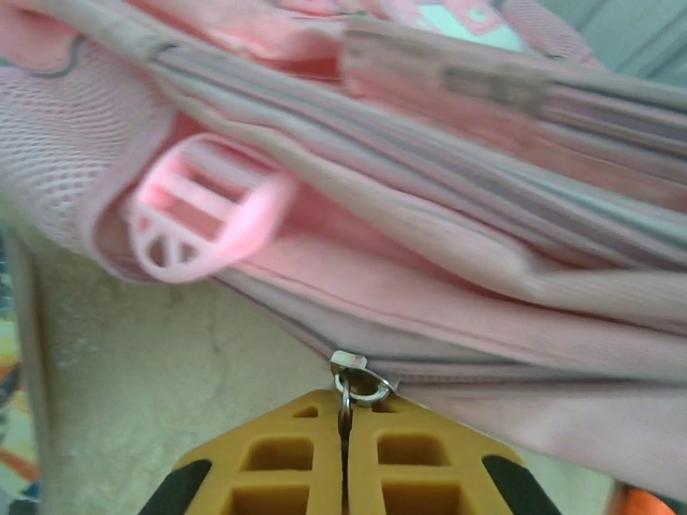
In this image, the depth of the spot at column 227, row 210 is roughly 0.090m.
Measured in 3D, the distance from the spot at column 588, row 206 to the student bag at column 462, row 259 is 0.022m.
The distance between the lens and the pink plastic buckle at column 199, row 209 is 0.093m.
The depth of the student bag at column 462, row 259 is 0.074m.
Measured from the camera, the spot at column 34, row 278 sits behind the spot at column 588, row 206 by 0.119m.
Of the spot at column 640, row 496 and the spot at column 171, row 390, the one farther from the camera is the spot at column 640, row 496.
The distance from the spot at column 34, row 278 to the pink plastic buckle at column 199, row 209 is 0.144m.
